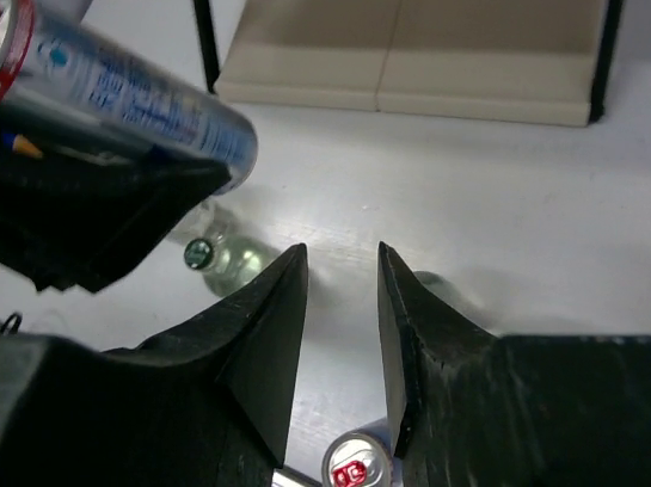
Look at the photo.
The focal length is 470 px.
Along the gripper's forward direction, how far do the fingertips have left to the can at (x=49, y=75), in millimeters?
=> 62 mm
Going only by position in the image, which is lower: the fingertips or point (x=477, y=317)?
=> point (x=477, y=317)
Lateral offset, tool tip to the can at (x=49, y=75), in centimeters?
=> 10.8 cm left
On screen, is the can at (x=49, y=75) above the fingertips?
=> yes
